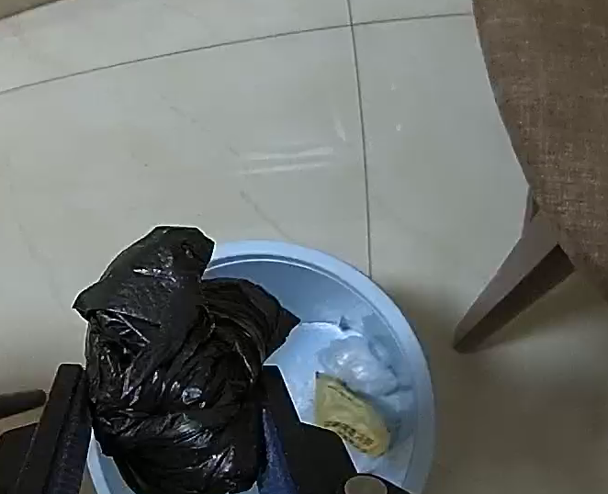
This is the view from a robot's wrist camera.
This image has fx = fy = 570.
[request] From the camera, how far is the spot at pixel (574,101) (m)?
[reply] 0.183 metres or so.
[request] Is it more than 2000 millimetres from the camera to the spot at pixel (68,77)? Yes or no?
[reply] No
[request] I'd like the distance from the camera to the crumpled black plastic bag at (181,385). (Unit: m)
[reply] Close to 0.105 metres.
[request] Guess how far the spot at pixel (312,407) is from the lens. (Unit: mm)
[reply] Approximately 573 millimetres.
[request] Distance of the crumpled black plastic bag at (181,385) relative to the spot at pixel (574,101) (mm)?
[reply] I'd say 164 millimetres.
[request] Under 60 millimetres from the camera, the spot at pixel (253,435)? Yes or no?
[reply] No
